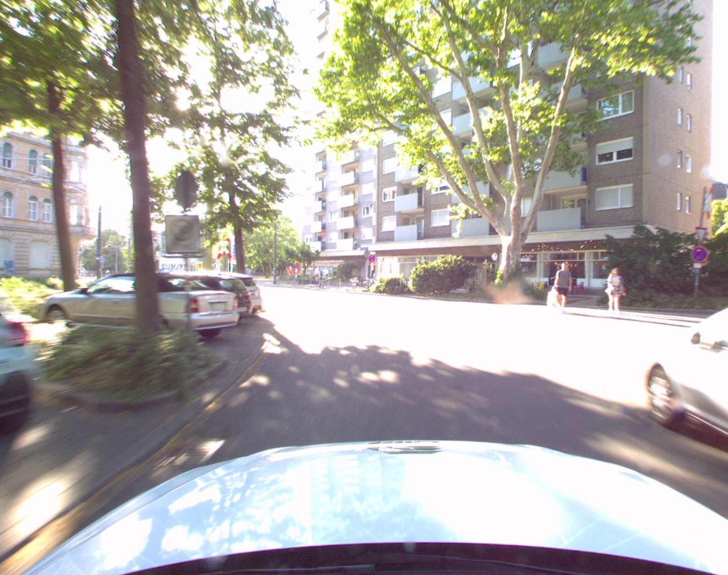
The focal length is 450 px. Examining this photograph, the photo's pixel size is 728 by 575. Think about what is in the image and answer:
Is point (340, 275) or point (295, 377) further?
point (340, 275)

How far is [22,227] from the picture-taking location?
42.3 metres

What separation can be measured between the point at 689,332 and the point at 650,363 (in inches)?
42.4

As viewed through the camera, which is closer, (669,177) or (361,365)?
(361,365)

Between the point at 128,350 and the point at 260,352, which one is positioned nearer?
the point at 128,350

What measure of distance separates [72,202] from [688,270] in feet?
170

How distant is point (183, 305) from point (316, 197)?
56963 mm

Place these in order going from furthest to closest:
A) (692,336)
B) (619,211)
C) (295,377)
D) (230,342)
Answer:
(619,211) → (230,342) → (295,377) → (692,336)

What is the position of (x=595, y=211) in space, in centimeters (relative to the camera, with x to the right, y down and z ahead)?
(1448, -472, 2668)

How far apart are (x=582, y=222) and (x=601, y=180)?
2739mm

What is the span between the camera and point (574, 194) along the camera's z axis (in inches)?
1147

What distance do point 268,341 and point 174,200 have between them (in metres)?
12.0

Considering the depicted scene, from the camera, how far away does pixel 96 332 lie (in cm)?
721

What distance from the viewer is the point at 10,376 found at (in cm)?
395

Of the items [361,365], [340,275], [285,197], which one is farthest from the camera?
[340,275]

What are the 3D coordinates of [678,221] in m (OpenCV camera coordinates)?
(19.99, -4.12, 26.85)

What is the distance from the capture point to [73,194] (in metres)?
46.4

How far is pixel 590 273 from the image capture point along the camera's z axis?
26985 mm

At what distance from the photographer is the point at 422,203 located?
40.9 meters

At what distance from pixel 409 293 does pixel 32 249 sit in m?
36.6

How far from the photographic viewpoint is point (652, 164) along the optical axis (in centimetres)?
2415

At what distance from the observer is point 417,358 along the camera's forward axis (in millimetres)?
7938

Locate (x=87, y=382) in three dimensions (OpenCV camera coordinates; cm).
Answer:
(-323, 109, 558)
